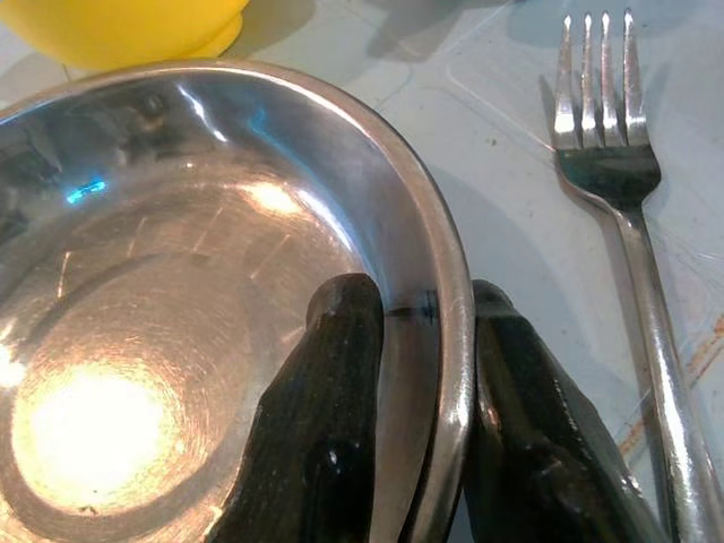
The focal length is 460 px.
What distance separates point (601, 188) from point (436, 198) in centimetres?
5.4

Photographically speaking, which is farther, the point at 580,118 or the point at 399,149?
the point at 580,118

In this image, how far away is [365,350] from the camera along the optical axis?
7.2 cm

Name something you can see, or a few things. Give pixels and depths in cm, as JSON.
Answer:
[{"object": "fork", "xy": [611, 170], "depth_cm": 12.0}]

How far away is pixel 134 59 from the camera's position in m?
0.147

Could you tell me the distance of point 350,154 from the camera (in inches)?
4.60

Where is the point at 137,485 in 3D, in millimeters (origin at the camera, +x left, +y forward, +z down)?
(55, 109, 53)

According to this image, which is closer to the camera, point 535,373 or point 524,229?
point 535,373

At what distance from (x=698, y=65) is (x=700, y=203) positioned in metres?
0.050

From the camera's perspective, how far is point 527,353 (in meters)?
0.070

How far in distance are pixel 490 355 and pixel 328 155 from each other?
7.5 centimetres

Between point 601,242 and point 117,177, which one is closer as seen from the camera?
point 601,242

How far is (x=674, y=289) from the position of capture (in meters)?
0.105

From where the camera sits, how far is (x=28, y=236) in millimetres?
144

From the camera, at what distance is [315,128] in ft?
0.399

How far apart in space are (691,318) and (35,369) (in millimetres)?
168

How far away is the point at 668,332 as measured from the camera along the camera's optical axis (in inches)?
3.87

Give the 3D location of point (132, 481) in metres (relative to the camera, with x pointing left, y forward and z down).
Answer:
(0.056, 0.110, 0.052)
